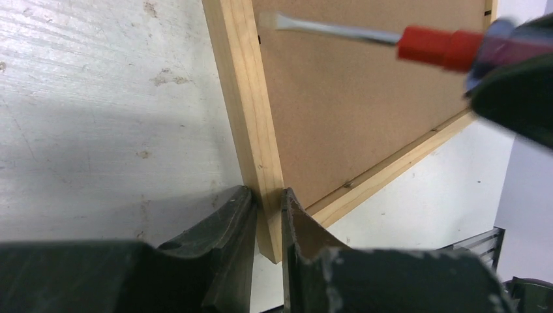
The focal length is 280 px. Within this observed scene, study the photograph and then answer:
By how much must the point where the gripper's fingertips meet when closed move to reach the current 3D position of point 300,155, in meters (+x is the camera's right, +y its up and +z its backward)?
(0.019, 0.019, -0.007)

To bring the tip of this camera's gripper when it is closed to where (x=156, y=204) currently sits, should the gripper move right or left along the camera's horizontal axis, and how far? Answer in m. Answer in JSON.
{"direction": "left", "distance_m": 0.044}

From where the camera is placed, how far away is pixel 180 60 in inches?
4.37

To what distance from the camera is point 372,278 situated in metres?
0.031

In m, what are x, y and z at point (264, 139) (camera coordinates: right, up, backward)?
(-0.005, 0.010, -0.132)

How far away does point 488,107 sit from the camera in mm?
80

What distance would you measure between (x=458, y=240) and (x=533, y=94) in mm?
340

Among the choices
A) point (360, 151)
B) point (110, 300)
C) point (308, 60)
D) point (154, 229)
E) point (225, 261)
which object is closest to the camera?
point (110, 300)

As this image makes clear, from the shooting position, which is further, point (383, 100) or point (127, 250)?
point (383, 100)

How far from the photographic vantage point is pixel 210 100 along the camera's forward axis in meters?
0.122

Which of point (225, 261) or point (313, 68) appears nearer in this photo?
point (225, 261)

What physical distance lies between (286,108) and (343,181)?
0.068 metres

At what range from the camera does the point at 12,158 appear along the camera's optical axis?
0.086 metres

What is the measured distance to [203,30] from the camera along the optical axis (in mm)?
114

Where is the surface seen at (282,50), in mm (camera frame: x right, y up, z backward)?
(3, 53, -137)

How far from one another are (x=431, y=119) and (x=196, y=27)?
0.211 meters

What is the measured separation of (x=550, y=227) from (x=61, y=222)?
710mm

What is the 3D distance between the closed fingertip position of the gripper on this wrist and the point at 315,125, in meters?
0.047

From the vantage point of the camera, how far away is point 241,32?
4.53 inches

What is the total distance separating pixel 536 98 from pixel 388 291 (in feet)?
0.245

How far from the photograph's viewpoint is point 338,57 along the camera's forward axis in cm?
16.1

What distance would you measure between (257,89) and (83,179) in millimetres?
75

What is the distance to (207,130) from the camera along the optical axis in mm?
124

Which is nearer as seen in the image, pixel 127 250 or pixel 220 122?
pixel 127 250

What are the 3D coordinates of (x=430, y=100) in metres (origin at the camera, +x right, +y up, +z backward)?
(0.131, 0.050, -0.235)

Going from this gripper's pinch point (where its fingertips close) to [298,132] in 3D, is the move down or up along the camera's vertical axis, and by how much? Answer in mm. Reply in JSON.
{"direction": "up", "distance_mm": 32}

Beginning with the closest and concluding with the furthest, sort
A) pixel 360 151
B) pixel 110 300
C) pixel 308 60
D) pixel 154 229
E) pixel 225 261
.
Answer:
pixel 110 300 < pixel 225 261 < pixel 154 229 < pixel 308 60 < pixel 360 151
